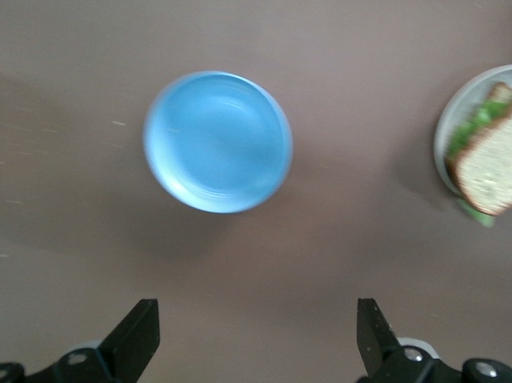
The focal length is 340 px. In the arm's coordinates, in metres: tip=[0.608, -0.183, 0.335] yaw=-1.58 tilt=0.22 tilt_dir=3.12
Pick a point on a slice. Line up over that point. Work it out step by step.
Slice: pixel (508, 158)
Where the gripper would land: (273, 152)
Offset right in the image ≈ 0.319 m
Offset up in the image ≈ -0.008 m
Image right, in the arm's axes = (cos(yaw), sin(yaw)) = (cos(-1.58), sin(-1.58)) = (-0.009, -1.000)
Image up, in the arm's axes = (-sin(yaw), cos(yaw)) = (1.000, -0.009)
Move = offset right * image right + offset up * image up = 0.319 * (-0.009, -1.000) + (-0.008) * (1.000, -0.009) = (-0.011, -0.319) m
New position = tip + move = (0.608, -0.183) + (-0.011, -0.319) = (0.597, -0.502) m
Length of the move = sqrt((-0.011)^2 + (-0.319)^2) = 0.319 m
Lined up before the move (within 0.02 m)? 0.319 >= 0.02, so no
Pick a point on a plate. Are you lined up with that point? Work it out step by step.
Plate: pixel (219, 144)
Where the gripper would land: (273, 152)
Offset right in the image ≈ -0.078 m
Offset up in the image ≈ 0.010 m
Image right, in the arm's axes = (cos(yaw), sin(yaw)) = (cos(-1.58), sin(-1.58)) = (-0.009, -1.000)
Image up, in the arm's axes = (-sin(yaw), cos(yaw)) = (1.000, -0.009)
Move = offset right * image right + offset up * image up = -0.078 * (-0.009, -1.000) + 0.010 * (1.000, -0.009) = (0.011, 0.078) m
New position = tip + move = (0.608, -0.183) + (0.011, 0.078) = (0.619, -0.105) m
Length of the move = sqrt(0.011^2 + 0.078^2) = 0.079 m
Lined up (within 0.02 m)? 0.079 >= 0.02, so no
